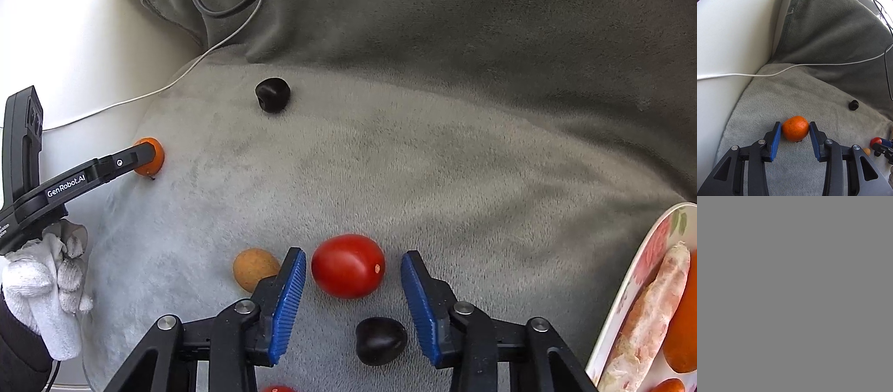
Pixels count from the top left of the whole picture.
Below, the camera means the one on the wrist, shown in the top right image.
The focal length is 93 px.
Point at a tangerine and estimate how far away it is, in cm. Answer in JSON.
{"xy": [796, 130], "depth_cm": 10.8}
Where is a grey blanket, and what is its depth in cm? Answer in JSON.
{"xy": [797, 93], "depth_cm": 16.3}
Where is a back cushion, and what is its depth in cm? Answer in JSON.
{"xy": [835, 37], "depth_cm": 13.5}
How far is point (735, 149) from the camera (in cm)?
6.1
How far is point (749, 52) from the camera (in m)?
0.11
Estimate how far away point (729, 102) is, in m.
0.11
